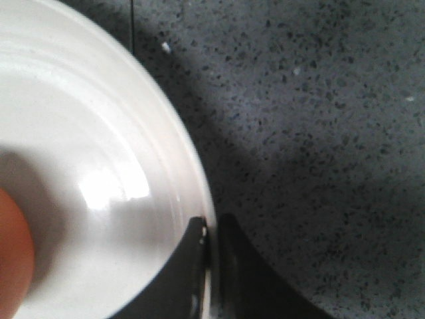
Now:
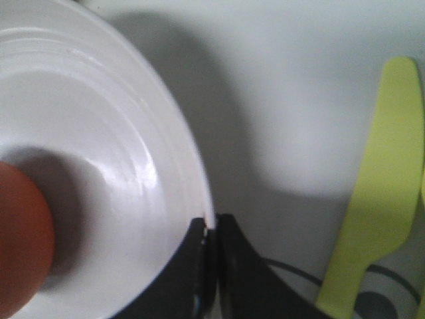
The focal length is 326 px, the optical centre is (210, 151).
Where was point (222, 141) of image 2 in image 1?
out of view
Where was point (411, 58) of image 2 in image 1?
out of view
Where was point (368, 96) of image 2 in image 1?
out of view
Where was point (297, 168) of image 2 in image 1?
out of view
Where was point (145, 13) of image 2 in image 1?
out of view
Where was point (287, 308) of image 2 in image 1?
on the gripper
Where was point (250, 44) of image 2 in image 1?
out of view
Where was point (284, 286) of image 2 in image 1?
on the gripper
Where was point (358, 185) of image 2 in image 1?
out of view
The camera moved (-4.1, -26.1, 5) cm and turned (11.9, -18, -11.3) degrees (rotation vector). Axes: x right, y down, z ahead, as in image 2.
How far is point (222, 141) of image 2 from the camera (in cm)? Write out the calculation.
Match in image 1: out of view, so can't triangulate
Estimated depth ≈ 15.4 cm
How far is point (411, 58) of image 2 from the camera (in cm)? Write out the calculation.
Match in image 1: out of view, so can't triangulate
Estimated depth ≈ 12.7 cm
